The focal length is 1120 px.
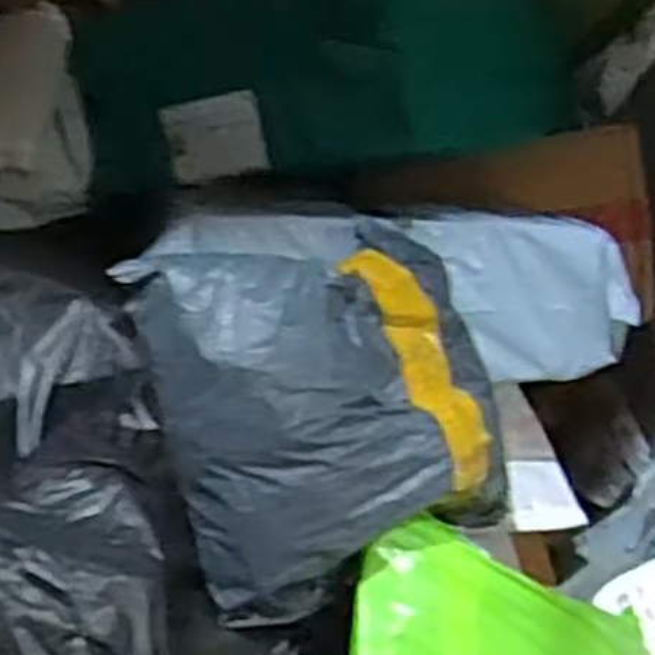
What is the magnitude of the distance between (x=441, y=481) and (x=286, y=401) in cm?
10.6

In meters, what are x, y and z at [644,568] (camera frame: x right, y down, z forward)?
(0.220, 0.168, 0.770)

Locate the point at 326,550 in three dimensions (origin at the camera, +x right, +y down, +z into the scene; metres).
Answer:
(0.000, 0.107, 0.535)

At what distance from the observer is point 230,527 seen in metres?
0.53

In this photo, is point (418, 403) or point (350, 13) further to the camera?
point (350, 13)

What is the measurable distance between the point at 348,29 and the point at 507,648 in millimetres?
372

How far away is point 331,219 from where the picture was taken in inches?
26.41

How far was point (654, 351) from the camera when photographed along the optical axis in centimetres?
95.6

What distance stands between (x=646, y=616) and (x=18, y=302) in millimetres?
468

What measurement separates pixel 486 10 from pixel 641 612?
0.43 metres

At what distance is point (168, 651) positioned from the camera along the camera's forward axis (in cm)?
48.2

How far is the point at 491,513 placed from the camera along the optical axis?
0.65 m

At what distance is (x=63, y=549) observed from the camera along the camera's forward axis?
46.8cm

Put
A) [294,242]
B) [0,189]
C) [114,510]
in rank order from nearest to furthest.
1. [114,510]
2. [294,242]
3. [0,189]

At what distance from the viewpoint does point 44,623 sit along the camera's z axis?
1.450 feet

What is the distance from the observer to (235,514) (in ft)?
1.72

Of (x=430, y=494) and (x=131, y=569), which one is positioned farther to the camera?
(x=430, y=494)

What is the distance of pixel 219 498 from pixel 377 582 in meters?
0.10

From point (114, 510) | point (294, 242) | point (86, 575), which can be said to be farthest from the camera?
point (294, 242)

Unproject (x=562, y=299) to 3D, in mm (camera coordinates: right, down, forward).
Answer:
(147, -18, 693)

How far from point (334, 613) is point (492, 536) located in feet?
0.82

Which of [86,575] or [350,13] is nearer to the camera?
[86,575]

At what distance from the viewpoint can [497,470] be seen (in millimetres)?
643
